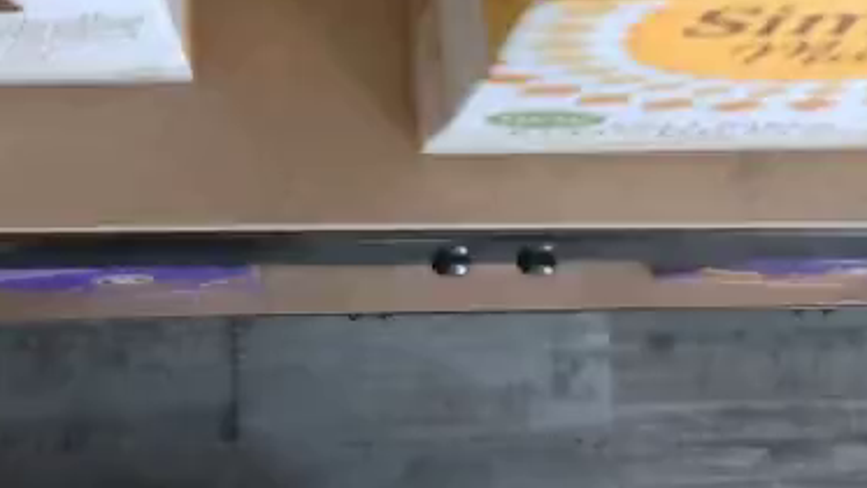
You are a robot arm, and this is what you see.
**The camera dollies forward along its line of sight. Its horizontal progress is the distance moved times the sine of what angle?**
About 6°.

